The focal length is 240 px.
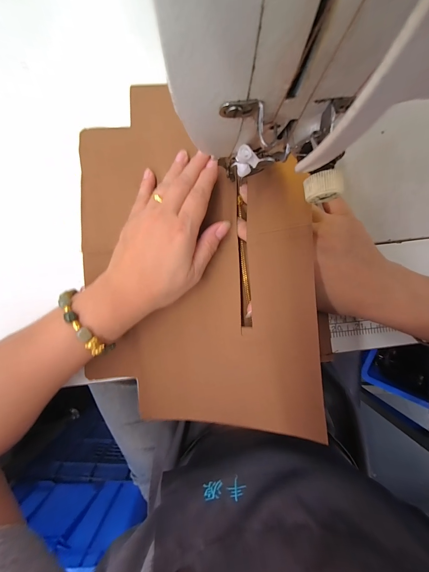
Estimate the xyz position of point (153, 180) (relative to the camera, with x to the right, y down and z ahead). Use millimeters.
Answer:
(-64, -111, 248)

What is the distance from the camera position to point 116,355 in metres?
0.25

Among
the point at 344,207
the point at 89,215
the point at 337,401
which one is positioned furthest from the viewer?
the point at 337,401

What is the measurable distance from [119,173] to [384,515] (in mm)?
381

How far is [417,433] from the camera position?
57.6 centimetres

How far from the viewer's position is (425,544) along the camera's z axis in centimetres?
16.9

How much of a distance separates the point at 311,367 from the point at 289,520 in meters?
0.11

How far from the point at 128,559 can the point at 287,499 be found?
13.6 cm

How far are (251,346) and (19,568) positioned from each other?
0.22m

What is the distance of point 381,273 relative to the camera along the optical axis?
19.7 cm

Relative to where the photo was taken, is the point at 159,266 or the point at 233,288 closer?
the point at 159,266

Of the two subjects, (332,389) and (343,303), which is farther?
(332,389)

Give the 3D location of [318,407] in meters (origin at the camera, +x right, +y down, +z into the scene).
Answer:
(0.089, 0.104, 0.202)

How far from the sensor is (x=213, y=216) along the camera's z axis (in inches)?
9.86

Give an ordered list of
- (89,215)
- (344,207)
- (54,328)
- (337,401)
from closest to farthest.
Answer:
(54,328), (344,207), (89,215), (337,401)

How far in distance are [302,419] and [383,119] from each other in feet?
1.05

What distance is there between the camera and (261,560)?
154mm

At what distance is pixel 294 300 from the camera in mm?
209

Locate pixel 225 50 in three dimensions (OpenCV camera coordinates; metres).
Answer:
(0.003, -0.076, 0.077)

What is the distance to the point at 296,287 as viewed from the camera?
0.21m

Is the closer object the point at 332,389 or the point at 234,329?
the point at 234,329

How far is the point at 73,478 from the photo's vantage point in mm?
597

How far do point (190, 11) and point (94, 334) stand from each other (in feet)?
0.66
